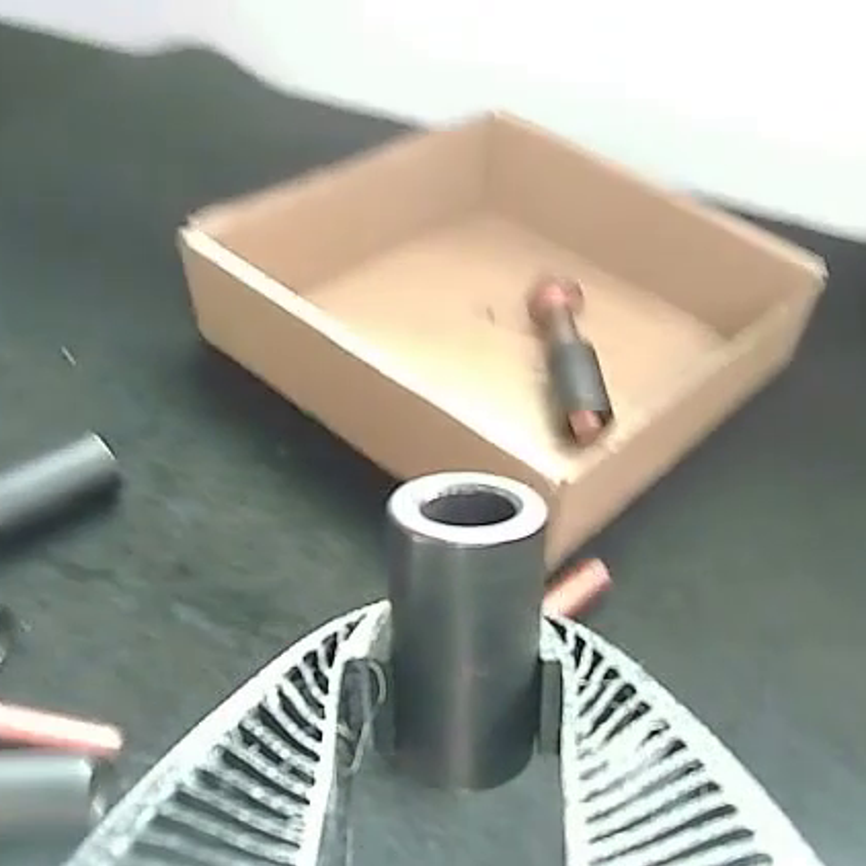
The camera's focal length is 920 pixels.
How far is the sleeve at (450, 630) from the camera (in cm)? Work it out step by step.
Real span ≈ 1.9 cm
Edges: (393, 630), (539, 631)
Span in pixels = √((539 - 393)² + (631 - 630)²) = 146 px
Depth = focal length · real span / span in pixels = 920 · 1.9 / 146 = 12.0 cm
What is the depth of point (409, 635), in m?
0.12
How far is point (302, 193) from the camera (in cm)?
33.4
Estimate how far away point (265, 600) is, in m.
0.25
